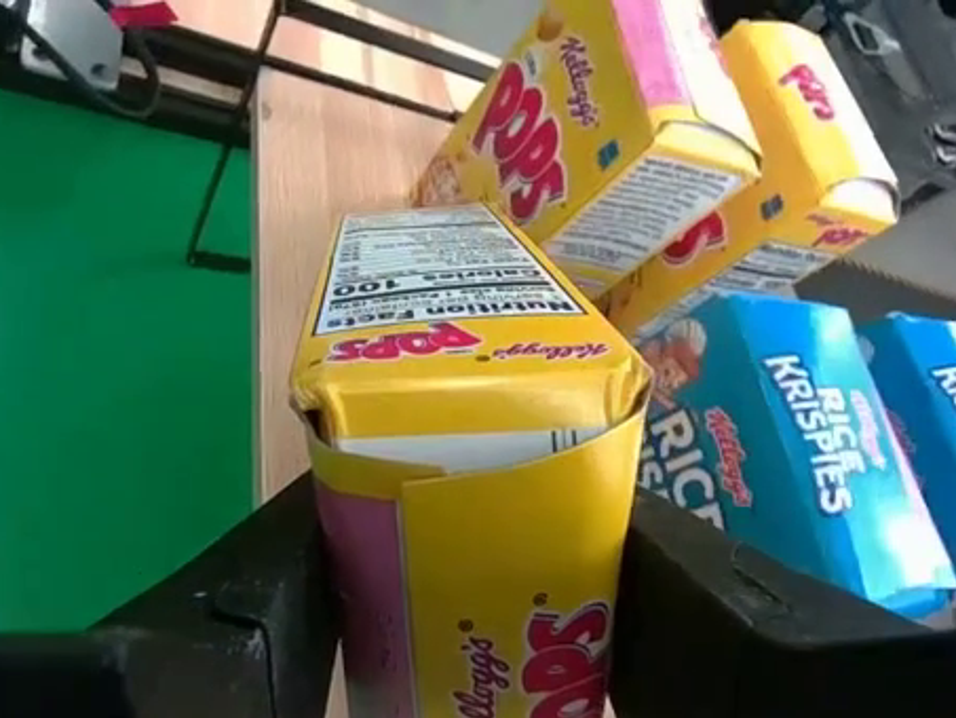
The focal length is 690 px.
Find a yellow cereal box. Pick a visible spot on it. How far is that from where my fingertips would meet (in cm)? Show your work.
Where the fingertips would meet: pixel (472, 493), depth ≈ 10.9 cm
Yellow cereal box: pixel (469, 379), depth ≈ 7.2 cm
Ahead = object depth - fingertip depth = 7.2 - 10.9 = -3.7 cm
Right of the fingertips ≈ -0.4 cm
Down from the fingertips ≈ -1.8 cm
Distance = √(ahead² + right² + down²) = √((-3.7)² + (-0.4)² + (-1.8)²) = 4.1 cm
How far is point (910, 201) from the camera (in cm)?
299.6
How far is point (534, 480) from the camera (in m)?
0.071
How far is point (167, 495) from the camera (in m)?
0.339
